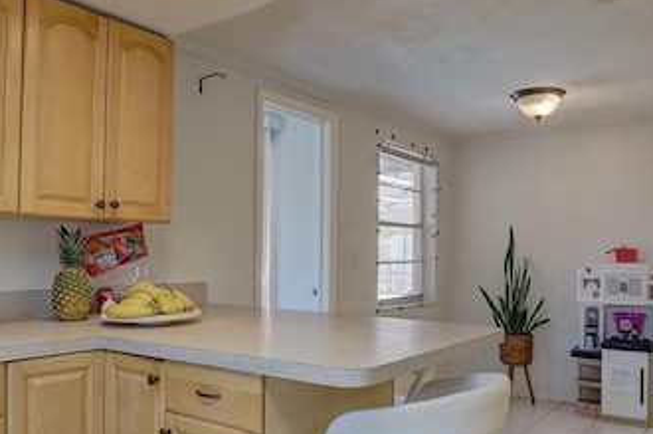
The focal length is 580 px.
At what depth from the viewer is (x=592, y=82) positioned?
3.63m

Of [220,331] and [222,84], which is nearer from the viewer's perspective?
[220,331]

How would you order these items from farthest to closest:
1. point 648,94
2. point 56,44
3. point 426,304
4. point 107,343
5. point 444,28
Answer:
point 426,304
point 648,94
point 444,28
point 56,44
point 107,343

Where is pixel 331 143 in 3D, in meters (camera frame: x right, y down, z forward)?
(0.04, -0.48, 3.94)

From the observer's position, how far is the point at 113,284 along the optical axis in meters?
2.64

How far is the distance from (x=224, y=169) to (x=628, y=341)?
3.24 m

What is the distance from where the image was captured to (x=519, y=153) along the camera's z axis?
5.09 meters

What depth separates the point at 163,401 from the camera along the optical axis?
1.71 meters

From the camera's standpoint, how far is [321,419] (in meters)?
1.63

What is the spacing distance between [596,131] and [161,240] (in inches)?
143

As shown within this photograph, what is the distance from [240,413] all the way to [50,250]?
1.38 m

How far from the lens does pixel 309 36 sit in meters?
2.95

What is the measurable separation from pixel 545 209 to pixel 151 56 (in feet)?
11.8

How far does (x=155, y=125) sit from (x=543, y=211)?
3.55m

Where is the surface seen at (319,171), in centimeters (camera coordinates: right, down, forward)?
(-4, -30, 392)

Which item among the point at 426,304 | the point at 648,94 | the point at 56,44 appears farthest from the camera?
the point at 426,304

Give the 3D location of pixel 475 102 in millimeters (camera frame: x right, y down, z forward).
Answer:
(1055, -800, 4128)

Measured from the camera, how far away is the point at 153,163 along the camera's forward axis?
99.9 inches

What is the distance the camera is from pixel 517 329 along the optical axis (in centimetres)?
480

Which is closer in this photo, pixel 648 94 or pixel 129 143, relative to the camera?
pixel 129 143

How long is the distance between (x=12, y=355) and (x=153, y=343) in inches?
15.5

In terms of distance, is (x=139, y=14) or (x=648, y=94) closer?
(x=139, y=14)

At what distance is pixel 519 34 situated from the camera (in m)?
2.86
